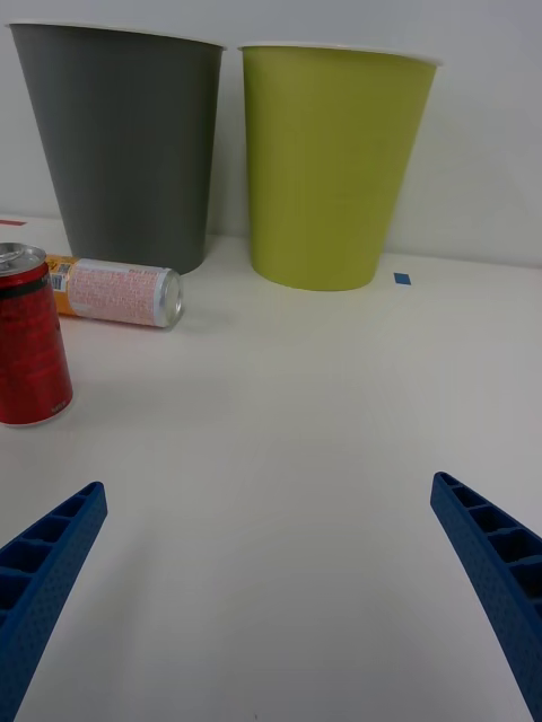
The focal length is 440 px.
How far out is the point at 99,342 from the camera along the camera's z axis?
1.246 ft

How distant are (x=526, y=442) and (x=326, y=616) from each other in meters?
0.198

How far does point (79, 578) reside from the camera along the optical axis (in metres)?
0.202

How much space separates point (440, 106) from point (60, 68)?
42.6 centimetres

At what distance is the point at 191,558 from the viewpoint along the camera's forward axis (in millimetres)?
215

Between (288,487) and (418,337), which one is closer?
(288,487)

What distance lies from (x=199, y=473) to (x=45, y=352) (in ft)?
0.384

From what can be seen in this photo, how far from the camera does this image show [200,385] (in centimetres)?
33.8

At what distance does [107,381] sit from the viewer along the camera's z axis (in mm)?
332

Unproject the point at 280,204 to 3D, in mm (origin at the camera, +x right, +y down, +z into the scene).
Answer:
(12, -166, 467)

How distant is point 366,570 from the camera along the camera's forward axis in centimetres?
21.7

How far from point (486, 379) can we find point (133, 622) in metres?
0.319

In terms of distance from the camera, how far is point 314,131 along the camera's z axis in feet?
1.351

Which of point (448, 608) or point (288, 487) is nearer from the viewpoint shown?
point (448, 608)

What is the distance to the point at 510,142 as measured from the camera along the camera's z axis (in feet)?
1.807

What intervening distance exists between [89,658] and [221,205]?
0.578 m

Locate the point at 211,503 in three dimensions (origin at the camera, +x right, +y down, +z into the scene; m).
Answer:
(-0.032, 0.078, 0.244)

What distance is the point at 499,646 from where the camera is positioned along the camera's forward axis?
190 millimetres

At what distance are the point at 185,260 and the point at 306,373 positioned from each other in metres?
0.239

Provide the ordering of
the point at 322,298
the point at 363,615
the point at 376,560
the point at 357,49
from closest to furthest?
the point at 363,615 < the point at 376,560 < the point at 357,49 < the point at 322,298

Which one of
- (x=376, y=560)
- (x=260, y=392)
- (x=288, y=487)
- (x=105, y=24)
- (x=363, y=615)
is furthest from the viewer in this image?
(x=105, y=24)

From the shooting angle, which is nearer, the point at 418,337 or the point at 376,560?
the point at 376,560

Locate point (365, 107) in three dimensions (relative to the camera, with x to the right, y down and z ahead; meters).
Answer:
(0.086, -0.230, 0.396)
